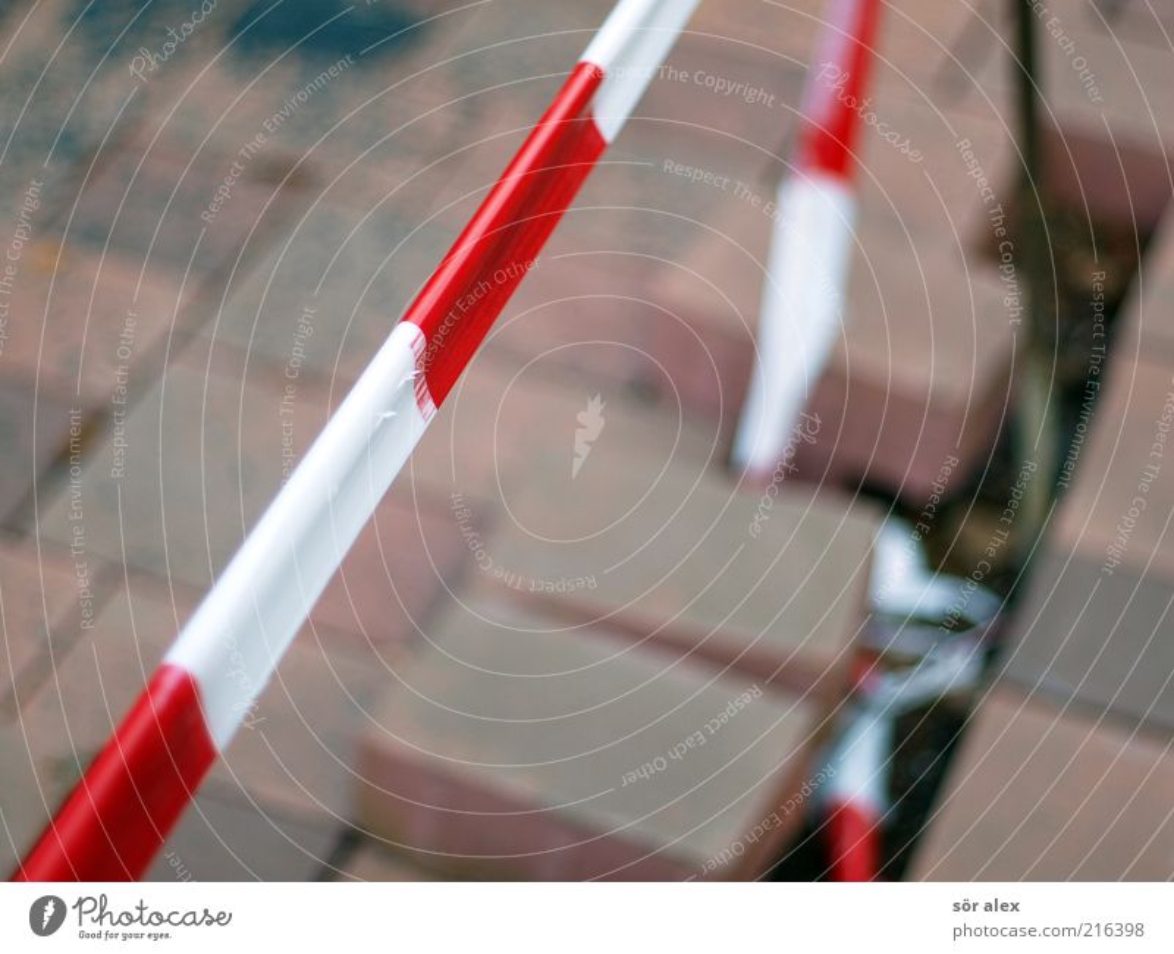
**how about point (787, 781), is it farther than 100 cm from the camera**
No.

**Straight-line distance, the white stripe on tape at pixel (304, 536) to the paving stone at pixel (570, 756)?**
Roughly 21.9 cm.

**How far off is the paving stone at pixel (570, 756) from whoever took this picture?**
Roughly 74.5 cm.

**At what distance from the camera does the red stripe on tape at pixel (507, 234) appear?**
Roughly 60.3 cm.

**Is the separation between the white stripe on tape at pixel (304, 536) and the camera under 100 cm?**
Yes.

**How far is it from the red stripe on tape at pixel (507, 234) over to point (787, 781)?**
Roughly 26.0 cm.

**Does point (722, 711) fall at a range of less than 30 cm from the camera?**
No.

